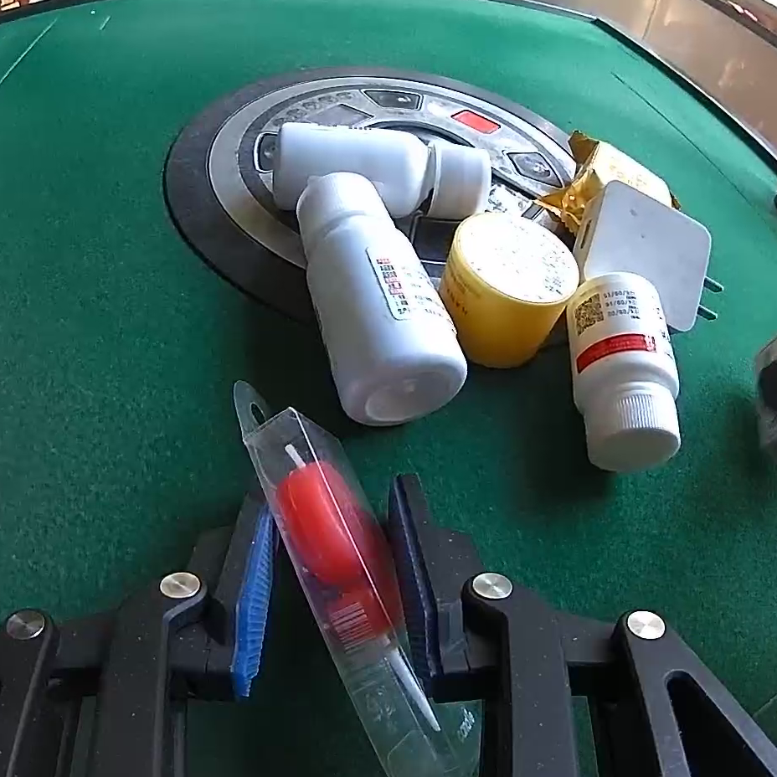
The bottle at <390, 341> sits 12.5 cm from the camera.
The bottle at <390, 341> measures 3.2 cm across.
